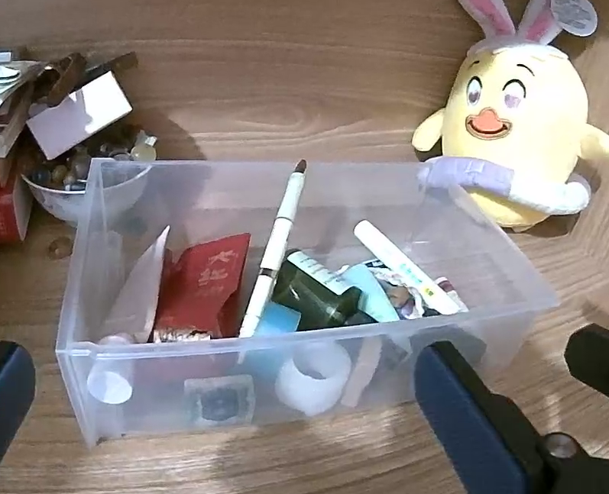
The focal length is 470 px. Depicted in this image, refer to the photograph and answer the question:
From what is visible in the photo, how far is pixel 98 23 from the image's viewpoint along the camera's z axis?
0.321 metres

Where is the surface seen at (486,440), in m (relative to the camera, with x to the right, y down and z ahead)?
(0.036, 0.037, 0.081)

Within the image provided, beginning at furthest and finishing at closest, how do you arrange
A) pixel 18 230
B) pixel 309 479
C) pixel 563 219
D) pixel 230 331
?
1. pixel 563 219
2. pixel 18 230
3. pixel 230 331
4. pixel 309 479

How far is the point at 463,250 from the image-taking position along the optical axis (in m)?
0.329

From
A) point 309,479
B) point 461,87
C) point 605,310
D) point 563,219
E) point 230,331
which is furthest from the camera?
point 563,219

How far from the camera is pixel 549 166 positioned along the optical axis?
365 millimetres

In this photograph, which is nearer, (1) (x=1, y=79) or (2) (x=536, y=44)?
(1) (x=1, y=79)

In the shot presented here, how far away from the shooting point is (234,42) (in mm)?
374

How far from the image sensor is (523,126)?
14.39 inches

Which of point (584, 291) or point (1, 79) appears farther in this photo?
point (584, 291)

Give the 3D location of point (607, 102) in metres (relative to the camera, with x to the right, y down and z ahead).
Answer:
(0.311, -0.134, 0.383)

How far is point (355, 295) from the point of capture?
269 millimetres

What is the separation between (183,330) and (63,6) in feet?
0.909

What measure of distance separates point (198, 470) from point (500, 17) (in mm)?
452

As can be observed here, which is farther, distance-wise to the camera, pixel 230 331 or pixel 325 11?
pixel 325 11

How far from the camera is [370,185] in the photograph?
0.350 meters

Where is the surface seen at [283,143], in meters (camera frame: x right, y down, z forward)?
(-0.019, -0.100, 0.451)

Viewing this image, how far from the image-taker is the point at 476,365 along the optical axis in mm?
261

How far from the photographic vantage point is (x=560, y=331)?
33.4 cm

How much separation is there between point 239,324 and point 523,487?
204 millimetres

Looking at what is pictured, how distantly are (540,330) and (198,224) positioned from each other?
27.5 cm

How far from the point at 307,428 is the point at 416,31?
1.238 ft

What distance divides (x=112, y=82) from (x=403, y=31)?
0.932 ft
